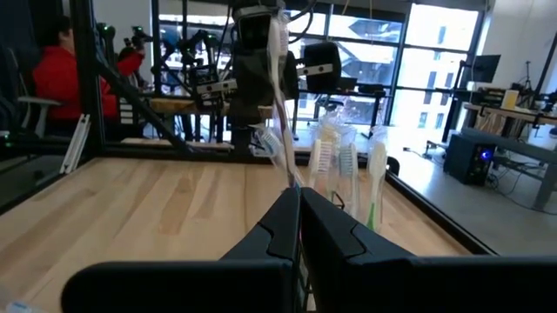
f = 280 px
Q1. Work out how far the spot at pixel <191, 253> is from the camera's viewpoint.
A1. 38.8 cm

Q2. Work out how far the spot at pixel <225, 163> is from the camera's viewpoint.
A2. 72.9 cm

Q3. Work out how far the spot at pixel <368, 237> is from the camera's viewpoint.
A3. 6.7 cm

Q4. Work out how far the spot at pixel <240, 76> is from the camera's viewpoint.
A4. 33.8 cm

